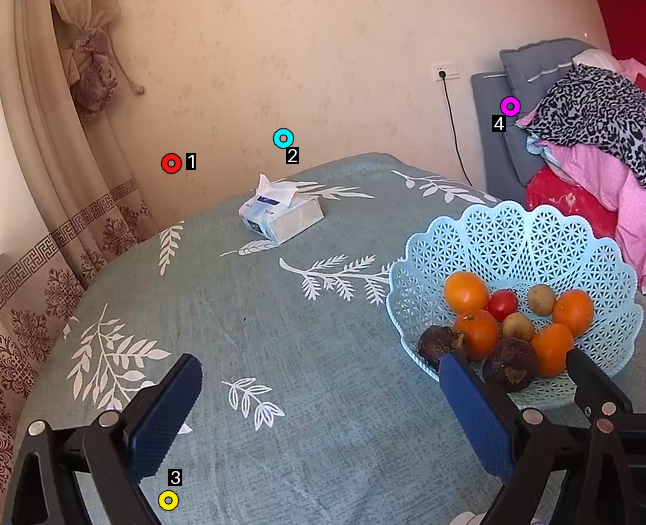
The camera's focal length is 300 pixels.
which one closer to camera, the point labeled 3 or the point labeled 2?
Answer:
point labeled 3
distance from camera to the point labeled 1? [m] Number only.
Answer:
1.075
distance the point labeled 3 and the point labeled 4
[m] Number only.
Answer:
1.844
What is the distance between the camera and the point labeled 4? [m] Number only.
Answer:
1.194
